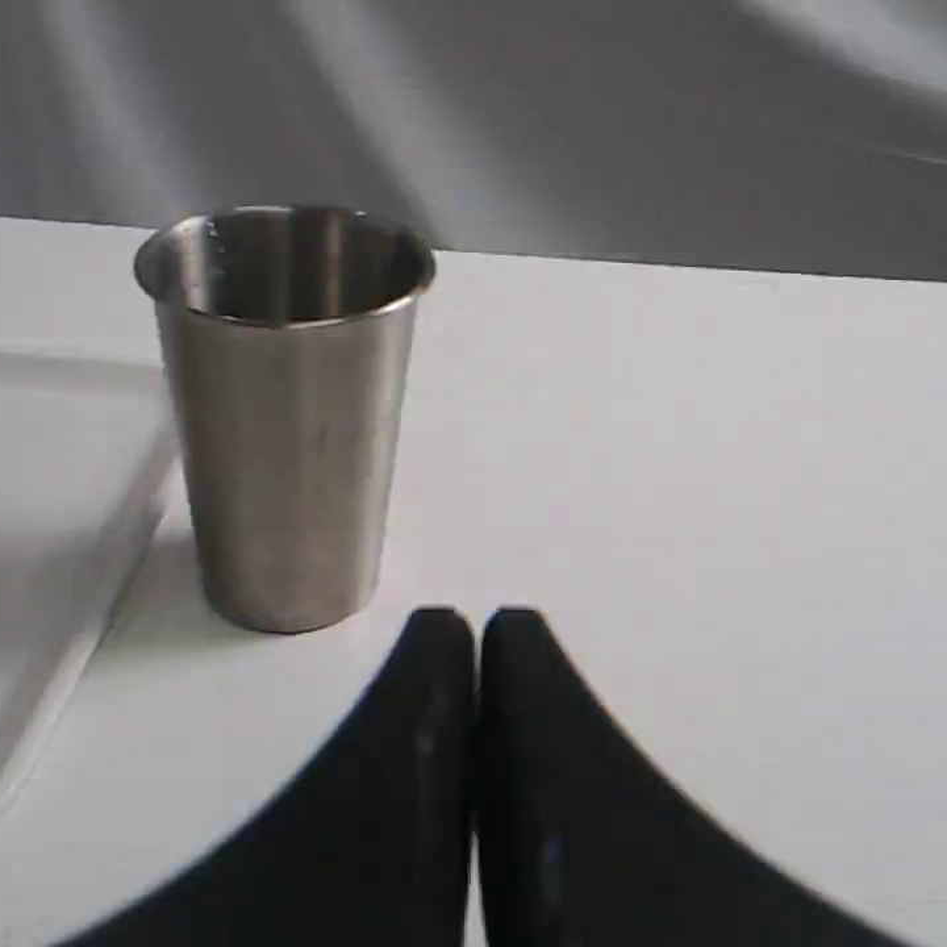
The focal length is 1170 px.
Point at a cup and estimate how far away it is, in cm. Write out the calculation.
Position in the image: (286, 287)
Edges: (272, 207), (358, 609)
Span in pixels = √((358 − 272)² + (609 − 207)²) = 411 px
True span ≈ 13.5 cm
Depth = focal length × true span / span in pixels = 1170 × 13.5 / 411 = 38.4 cm
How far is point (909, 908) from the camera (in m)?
0.313
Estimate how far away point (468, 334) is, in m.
0.586
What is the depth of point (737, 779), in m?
0.347
